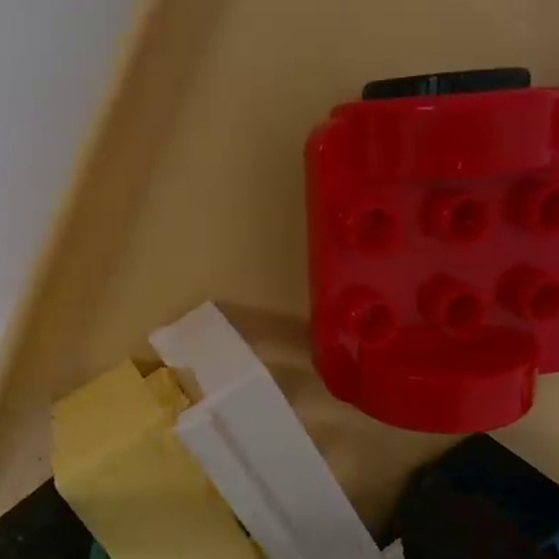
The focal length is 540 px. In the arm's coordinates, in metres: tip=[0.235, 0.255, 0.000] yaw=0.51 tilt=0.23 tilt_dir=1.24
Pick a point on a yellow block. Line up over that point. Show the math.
Yellow block: pixel (127, 478)
Where the gripper would land: (242, 499)
Error right in the image ~ -0.019 m
Error up in the image ~ 0.011 m
Image right, in the arm's axes = (cos(yaw), sin(yaw)) = (cos(0.51), sin(0.51)) = (0.873, 0.488)
Image up, in the arm's axes = (-sin(yaw), cos(yaw)) = (-0.488, 0.873)
Move = error right * image right + error up * image up = -0.019 * (0.873, 0.488) + 0.011 * (-0.488, 0.873) = (-0.022, 0.000) m
Goal = tip + move = (0.235, 0.255) + (-0.022, 0.000) = (0.213, 0.255) m
Length of the move = sqrt((-0.022)**2 + 0.000**2) = 0.022 m
Lined up before the move (within 0.02 m)? 0.022 >= 0.02, so no
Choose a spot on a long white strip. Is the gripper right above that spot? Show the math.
Long white strip: pixel (245, 433)
Where the gripper would land: (242, 499)
Error right in the image ~ -0.002 m
Error up in the image ~ 0.019 m
Image right, in the arm's axes = (cos(yaw), sin(yaw)) = (cos(0.51), sin(0.51)) = (0.873, 0.488)
Image up, in the arm's axes = (-sin(yaw), cos(yaw)) = (-0.488, 0.873)
Move = error right * image right + error up * image up = -0.002 * (0.873, 0.488) + 0.019 * (-0.488, 0.873) = (-0.011, 0.016) m
Goal = tip + move = (0.235, 0.255) + (-0.011, 0.016) = (0.224, 0.271) m
Length of the move = sqrt((-0.011)**2 + 0.016**2) = 0.019 m
Lined up (within 0.02 m)? 0.019 < 0.02, so yes
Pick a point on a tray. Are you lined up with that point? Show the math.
Tray: pixel (183, 215)
Where the gripper would land: (242, 499)
Error right in the image ~ -0.007 m
Error up in the image ~ 0.046 m
Image right, in the arm's axes = (cos(yaw), sin(yaw)) = (cos(0.51), sin(0.51)) = (0.873, 0.488)
Image up, in the arm's axes = (-sin(yaw), cos(yaw)) = (-0.488, 0.873)
Move = error right * image right + error up * image up = -0.007 * (0.873, 0.488) + 0.046 * (-0.488, 0.873) = (-0.029, 0.037) m
Goal = tip + move = (0.235, 0.255) + (-0.029, 0.037) = (0.206, 0.292) m
Length of the move = sqrt((-0.029)**2 + 0.037**2) = 0.047 m
Lined up (within 0.02 m)? 0.047 >= 0.02, so no
